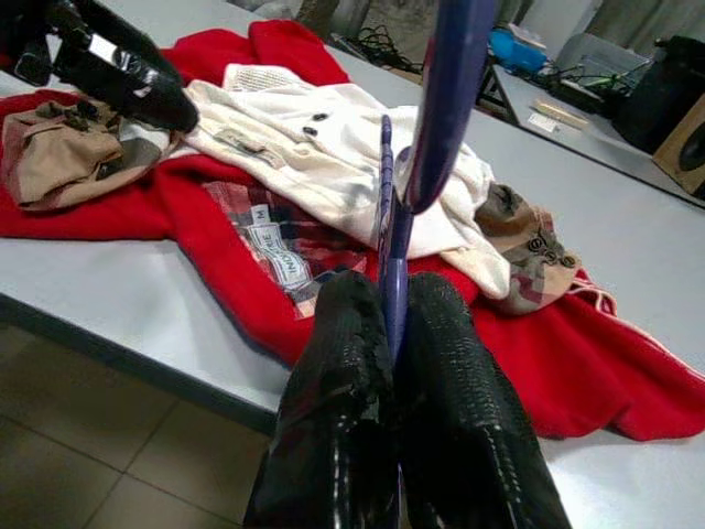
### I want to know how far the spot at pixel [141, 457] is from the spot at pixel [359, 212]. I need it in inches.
Around 31.2 in

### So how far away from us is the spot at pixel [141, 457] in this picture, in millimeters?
Around 823 mm

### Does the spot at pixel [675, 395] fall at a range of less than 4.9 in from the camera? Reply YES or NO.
NO

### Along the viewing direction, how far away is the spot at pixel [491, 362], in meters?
Around 0.067 m

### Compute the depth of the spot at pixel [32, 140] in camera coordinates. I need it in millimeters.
Around 204 mm

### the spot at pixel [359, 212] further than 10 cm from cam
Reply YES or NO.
YES

